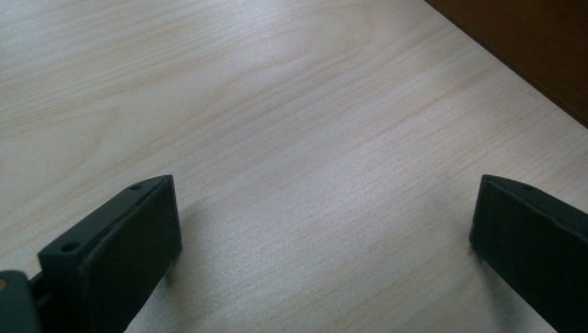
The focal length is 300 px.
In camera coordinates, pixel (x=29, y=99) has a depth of 5 inches.
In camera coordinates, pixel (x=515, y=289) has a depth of 3 inches.
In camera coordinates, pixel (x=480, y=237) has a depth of 3 inches.
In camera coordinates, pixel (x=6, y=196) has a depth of 4 inches.
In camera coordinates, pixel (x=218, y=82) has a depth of 5 inches.
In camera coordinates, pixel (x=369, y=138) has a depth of 5 inches.
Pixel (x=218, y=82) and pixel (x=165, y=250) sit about 3 inches from each other.
